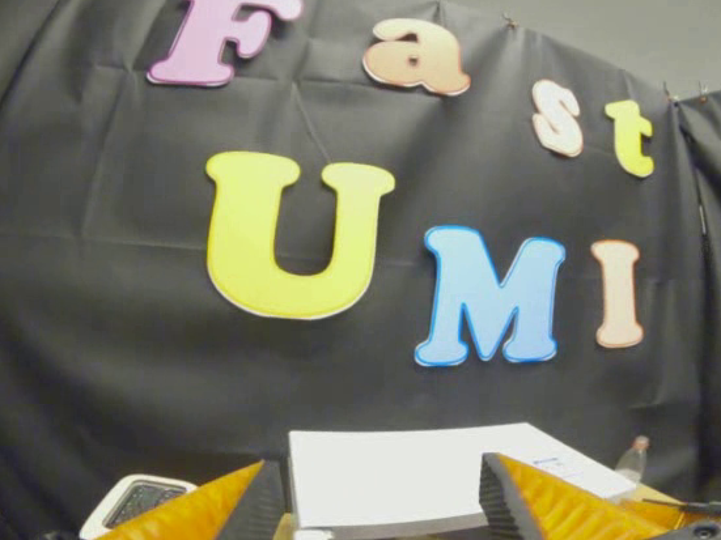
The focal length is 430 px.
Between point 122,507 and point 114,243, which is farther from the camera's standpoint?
point 114,243

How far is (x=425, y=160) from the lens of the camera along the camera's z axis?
86.5 cm

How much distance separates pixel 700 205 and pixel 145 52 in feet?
5.41

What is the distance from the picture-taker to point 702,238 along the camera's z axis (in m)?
1.02

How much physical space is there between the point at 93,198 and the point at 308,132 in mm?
444

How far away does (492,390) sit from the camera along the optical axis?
33.55 inches

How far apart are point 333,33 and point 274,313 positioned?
2.366 ft

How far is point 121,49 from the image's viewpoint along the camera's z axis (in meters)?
0.68

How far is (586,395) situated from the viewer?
902mm

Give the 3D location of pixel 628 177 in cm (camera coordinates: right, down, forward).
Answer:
(79.3, -31.9, 103.2)

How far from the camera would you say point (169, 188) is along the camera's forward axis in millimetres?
701

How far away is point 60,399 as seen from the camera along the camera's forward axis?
1.934 ft

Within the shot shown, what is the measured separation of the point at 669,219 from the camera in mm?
1041

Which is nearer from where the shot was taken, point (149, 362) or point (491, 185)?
point (149, 362)

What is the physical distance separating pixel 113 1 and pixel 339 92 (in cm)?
64.5

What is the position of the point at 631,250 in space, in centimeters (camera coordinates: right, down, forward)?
(74.7, -6.5, 98.4)

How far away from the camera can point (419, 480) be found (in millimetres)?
467

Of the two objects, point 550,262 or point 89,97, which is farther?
point 550,262

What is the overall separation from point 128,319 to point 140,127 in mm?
415

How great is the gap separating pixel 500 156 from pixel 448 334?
1.585ft

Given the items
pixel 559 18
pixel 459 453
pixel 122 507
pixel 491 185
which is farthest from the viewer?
pixel 559 18

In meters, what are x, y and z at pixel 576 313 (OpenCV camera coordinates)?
(0.528, 0.119, 0.925)

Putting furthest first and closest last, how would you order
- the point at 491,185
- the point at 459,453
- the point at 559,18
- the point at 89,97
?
the point at 559,18, the point at 491,185, the point at 89,97, the point at 459,453
